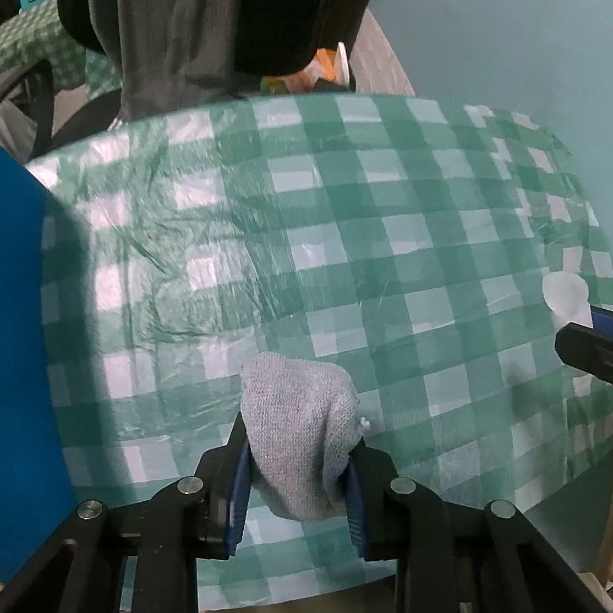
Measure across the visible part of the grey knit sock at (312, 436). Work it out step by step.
Physical size ~ 3.4 cm
Endpoints: (248, 436), (360, 436)
Size in the image = 360 - 248 = 112 px
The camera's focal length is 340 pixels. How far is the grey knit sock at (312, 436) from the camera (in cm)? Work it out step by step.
Distance from the camera = focal length * physical size / size in the image = 340 * 3.4 / 112 = 10.3 cm
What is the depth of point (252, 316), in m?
0.213
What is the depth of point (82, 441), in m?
0.193
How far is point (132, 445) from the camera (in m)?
0.197
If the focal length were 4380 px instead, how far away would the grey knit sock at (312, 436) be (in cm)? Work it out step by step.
Distance from the camera = focal length * physical size / size in the image = 4380 * 3.4 / 112 = 133.0 cm
